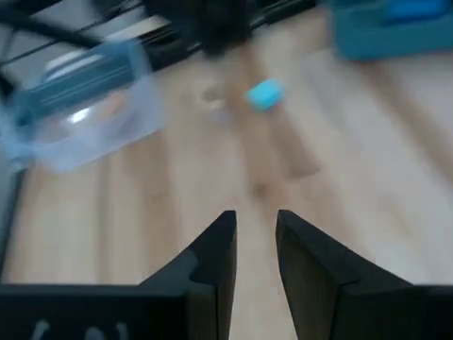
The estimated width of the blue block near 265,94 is 4.4 cm.
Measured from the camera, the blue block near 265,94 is 38.8 cm away.
